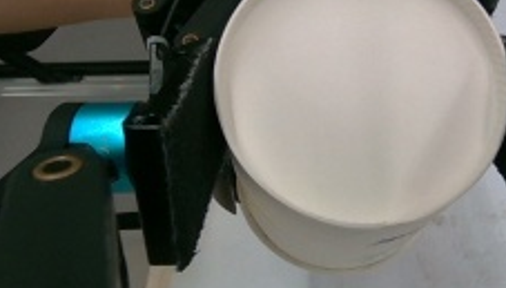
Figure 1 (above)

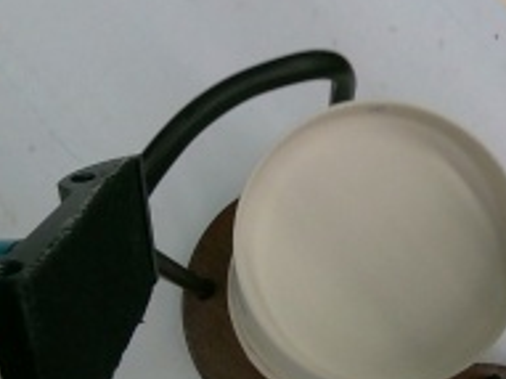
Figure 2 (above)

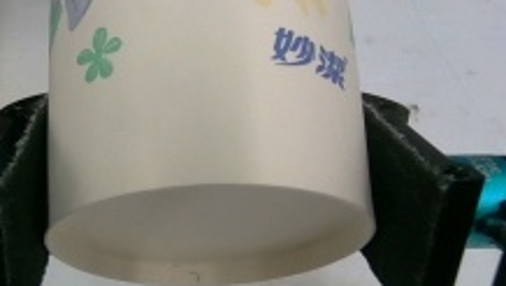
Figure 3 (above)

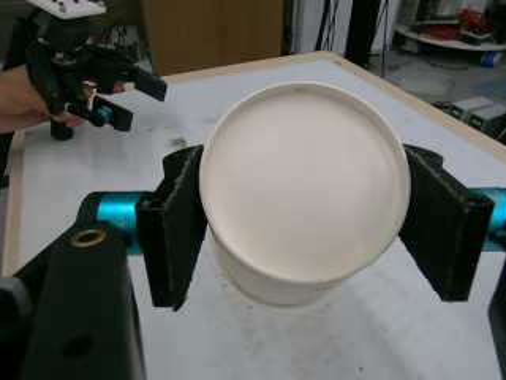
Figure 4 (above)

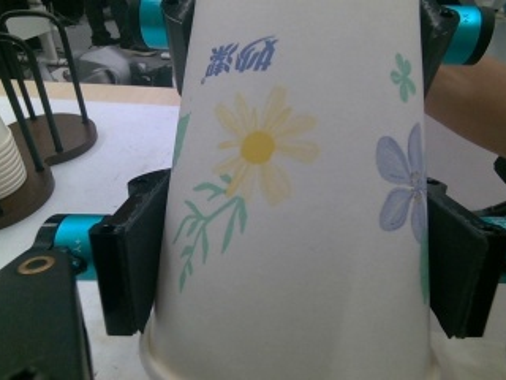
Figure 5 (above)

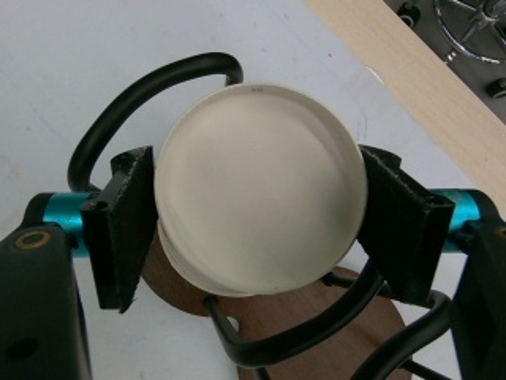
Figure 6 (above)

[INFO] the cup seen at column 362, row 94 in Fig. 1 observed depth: 4 inches
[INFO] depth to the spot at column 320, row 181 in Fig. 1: 3 inches
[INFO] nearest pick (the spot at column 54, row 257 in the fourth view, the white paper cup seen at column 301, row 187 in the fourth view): the spot at column 54, row 257 in the fourth view
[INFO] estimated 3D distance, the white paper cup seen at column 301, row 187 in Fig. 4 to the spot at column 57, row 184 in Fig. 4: 14 inches
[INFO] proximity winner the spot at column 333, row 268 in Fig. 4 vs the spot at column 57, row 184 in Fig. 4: the spot at column 333, row 268 in Fig. 4
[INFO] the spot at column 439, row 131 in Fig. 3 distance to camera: 13 inches
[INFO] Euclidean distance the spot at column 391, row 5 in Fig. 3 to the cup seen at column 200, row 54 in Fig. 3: 13 inches
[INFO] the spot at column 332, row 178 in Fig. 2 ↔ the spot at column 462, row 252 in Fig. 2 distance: 1 inch
